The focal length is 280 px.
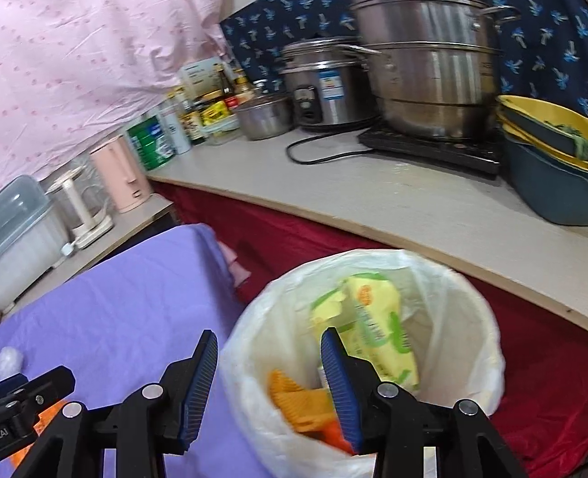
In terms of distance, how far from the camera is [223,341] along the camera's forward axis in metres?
0.304

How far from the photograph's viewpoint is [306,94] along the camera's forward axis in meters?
0.649

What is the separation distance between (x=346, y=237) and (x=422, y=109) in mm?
261

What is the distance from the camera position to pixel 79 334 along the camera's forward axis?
34.2 cm

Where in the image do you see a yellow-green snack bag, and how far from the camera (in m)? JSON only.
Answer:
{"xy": [371, 321], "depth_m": 0.279}

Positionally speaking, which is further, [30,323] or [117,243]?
[117,243]

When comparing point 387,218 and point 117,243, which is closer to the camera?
point 387,218

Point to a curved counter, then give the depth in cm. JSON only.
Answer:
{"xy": [381, 199], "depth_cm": 39.5}

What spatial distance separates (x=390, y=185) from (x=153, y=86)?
102.2 centimetres

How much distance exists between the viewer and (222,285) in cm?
43.8

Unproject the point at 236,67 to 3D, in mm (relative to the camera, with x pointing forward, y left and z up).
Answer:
(1130, 245, 811)

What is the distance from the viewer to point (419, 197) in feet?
1.256

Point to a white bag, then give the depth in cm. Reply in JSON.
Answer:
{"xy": [444, 280], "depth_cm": 27.5}

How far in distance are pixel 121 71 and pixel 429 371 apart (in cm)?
124.6

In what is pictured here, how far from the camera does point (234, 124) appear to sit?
2.853 ft

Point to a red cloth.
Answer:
(540, 363)

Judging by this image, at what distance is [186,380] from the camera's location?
0.249 ft

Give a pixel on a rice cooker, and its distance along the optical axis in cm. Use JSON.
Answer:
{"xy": [322, 84], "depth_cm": 62.3}

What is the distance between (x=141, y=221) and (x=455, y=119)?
79.0cm

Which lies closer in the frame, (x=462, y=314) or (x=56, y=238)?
(x=462, y=314)

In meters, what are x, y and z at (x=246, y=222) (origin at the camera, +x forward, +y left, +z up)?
(0.740, 0.126, 0.044)

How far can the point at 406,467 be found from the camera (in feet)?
0.143
